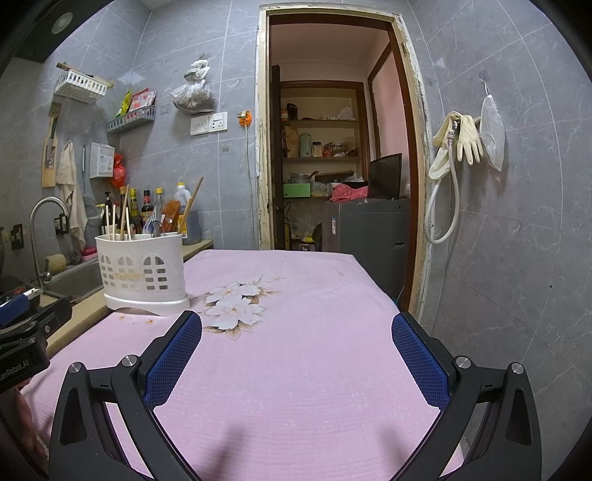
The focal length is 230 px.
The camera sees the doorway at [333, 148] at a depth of 205.1 centimeters.
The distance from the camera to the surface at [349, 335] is 26.9 centimeters.
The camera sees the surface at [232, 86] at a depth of 78.0 centimeters.
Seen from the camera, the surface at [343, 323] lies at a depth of 29.7 centimeters.
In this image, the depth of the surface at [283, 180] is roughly 208.9 centimeters.
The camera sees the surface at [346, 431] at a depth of 13.3 centimeters.
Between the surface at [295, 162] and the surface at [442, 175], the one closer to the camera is the surface at [442, 175].
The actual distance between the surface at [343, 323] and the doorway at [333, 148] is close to 207.6 centimeters.
